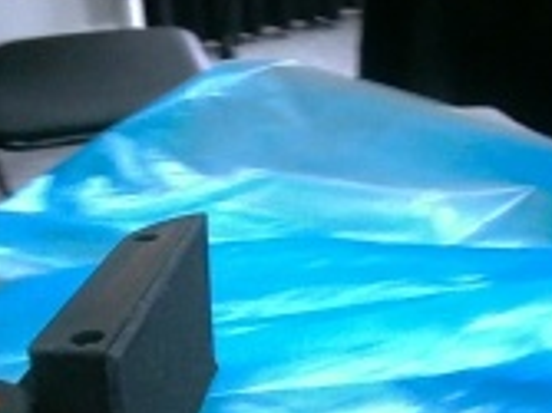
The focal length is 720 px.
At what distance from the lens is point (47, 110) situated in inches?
44.20

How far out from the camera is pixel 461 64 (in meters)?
1.569

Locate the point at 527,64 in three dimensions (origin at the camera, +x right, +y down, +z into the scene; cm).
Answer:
(55.1, -31.1, 154.0)

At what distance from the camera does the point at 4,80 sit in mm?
1212

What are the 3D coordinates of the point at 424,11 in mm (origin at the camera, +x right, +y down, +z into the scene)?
(316, -409, 1510)

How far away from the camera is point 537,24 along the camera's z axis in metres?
1.495

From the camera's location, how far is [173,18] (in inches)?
89.57

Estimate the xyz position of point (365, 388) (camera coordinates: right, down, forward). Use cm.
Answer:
(1.9, 3.7, 14.5)

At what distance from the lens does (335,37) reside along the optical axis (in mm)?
2590

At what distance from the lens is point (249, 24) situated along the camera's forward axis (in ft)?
8.240

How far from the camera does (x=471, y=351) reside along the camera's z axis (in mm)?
147

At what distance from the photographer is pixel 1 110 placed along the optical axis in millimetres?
1131
